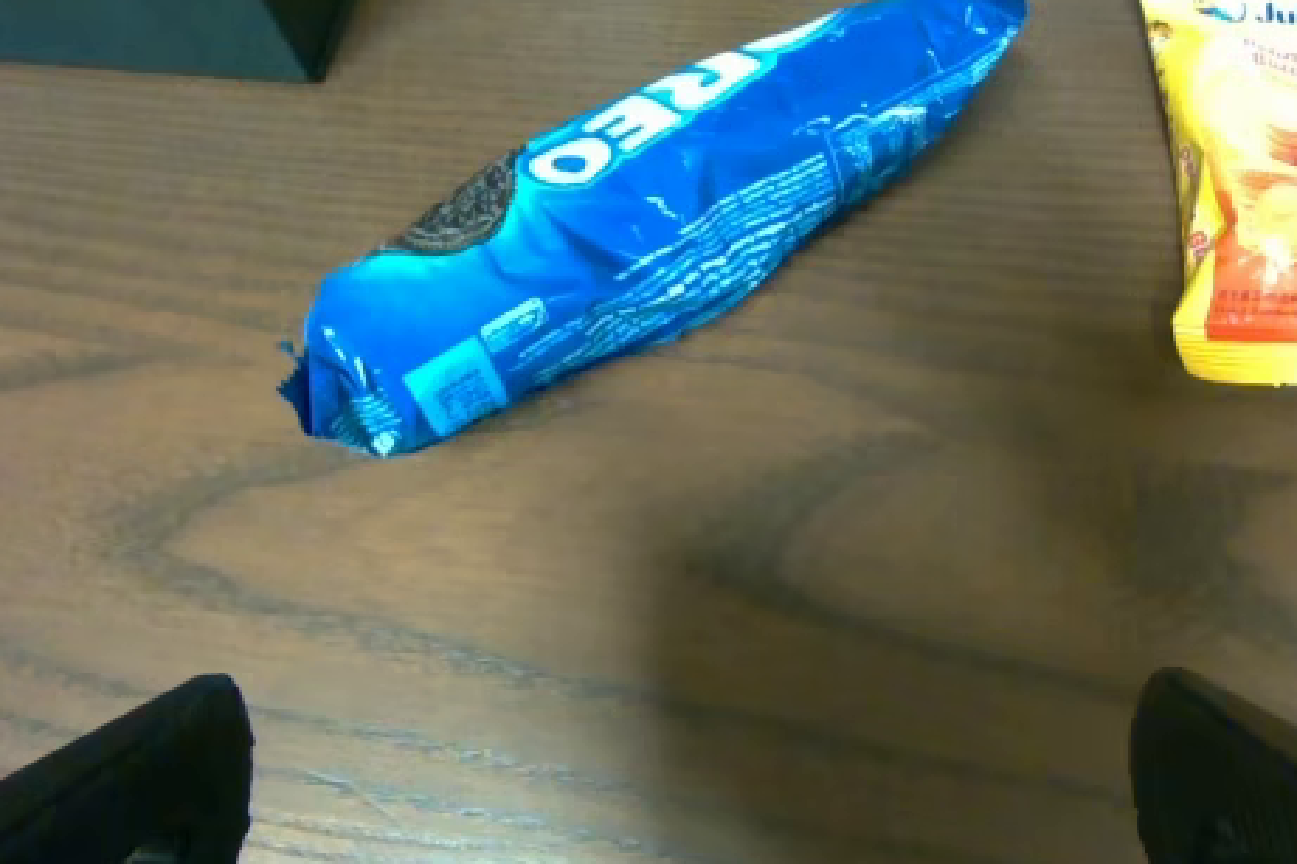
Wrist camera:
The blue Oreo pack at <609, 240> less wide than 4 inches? yes
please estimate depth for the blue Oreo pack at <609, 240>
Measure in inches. roughly 7.6 inches
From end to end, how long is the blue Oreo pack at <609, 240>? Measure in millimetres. roughly 174 millimetres
